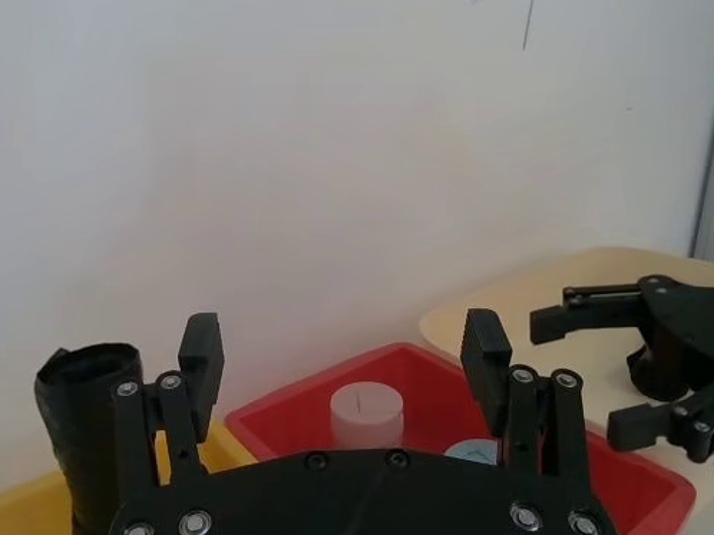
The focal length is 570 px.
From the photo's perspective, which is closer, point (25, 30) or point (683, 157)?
point (25, 30)

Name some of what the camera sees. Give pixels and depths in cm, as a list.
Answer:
- roll [89,469]: 26.1 cm

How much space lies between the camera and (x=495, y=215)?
0.60m

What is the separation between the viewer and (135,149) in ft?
1.19

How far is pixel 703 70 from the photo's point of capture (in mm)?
743

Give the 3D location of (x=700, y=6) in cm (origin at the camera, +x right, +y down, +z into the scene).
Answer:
(40.5, -30.8, 69.3)

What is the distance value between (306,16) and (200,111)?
0.10 metres

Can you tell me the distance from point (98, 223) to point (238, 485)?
11.74 inches

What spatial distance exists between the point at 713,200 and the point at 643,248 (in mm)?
207

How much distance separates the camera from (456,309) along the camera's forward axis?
592 mm

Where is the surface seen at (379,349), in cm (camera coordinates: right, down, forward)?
(2.0, 7.5, 51.7)

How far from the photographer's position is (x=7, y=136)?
0.32m

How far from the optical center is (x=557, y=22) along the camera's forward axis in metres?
0.56

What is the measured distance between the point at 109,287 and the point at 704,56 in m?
0.76

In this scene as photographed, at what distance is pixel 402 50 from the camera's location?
46.2 cm

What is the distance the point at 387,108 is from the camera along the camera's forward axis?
473 millimetres

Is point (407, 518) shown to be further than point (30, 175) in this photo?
No

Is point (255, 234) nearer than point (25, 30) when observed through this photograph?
No
